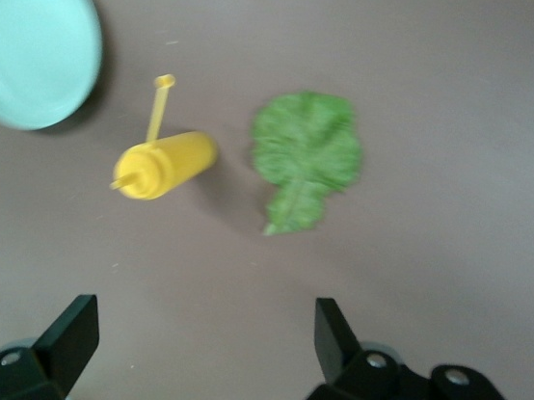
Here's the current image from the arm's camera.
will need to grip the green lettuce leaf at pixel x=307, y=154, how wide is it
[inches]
around 4.4 in
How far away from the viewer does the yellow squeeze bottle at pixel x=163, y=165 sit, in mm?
around 309 mm
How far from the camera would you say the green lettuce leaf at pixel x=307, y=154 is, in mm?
around 409 mm
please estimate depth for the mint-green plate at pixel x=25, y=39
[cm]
around 46.7 cm
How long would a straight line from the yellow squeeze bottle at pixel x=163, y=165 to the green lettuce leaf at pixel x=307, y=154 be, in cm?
around 17.1 cm
